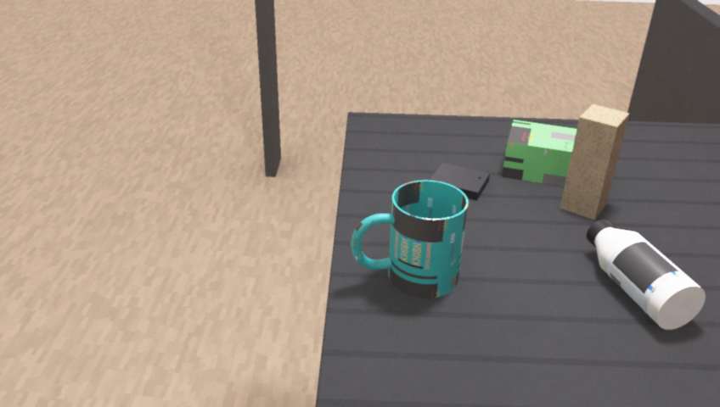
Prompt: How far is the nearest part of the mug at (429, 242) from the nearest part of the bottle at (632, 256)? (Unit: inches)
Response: 5.7 inches

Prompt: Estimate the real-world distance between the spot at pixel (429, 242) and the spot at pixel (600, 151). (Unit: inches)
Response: 10.2 inches

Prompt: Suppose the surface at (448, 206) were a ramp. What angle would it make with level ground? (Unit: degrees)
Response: 90°

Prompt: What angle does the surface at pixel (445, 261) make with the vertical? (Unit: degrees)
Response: 0°

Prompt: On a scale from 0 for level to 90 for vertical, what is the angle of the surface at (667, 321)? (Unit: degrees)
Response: 90°

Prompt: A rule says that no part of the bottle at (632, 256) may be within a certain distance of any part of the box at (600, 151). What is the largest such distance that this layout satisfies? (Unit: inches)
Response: 2.3 inches

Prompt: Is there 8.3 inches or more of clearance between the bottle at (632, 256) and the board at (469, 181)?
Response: Nope

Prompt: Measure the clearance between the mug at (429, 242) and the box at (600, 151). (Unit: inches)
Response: 7.4 inches

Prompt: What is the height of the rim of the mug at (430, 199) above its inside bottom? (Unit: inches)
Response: 3.4 inches

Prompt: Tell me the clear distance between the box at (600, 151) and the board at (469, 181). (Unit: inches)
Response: 3.8 inches

